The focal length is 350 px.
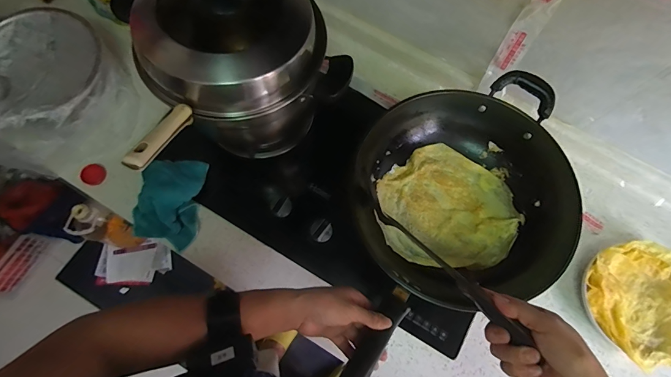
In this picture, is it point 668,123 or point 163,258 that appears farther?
point 163,258

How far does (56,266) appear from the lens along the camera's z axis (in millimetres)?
1409

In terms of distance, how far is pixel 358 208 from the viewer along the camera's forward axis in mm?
568

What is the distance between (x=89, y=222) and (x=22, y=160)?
0.579 m

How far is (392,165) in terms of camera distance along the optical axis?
634 mm

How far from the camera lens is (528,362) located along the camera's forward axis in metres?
0.349

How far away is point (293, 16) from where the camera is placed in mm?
453

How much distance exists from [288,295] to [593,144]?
0.662m

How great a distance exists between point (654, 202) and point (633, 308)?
0.227m

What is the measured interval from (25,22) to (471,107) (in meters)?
0.862

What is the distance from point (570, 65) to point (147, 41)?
0.664m

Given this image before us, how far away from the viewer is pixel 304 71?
50.7 centimetres

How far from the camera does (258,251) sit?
65.3 cm

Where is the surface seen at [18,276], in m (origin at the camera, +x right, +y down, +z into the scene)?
(-1.208, 0.337, 1.332)

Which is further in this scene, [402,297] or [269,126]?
[269,126]

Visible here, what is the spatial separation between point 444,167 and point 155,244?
1.284 meters

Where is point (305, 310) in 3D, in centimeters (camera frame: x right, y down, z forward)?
(-3.6, 14.7, 42.0)

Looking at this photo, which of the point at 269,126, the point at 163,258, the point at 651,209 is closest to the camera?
the point at 269,126

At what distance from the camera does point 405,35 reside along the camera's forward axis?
733 millimetres

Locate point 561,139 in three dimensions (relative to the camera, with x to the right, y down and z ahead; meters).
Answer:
(0.454, -0.098, 0.703)

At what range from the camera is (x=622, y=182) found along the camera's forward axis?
2.331 ft

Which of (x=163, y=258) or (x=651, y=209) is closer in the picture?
(x=651, y=209)

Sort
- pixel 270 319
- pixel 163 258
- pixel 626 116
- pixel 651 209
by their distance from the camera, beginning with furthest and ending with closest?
pixel 163 258 > pixel 651 209 > pixel 626 116 > pixel 270 319
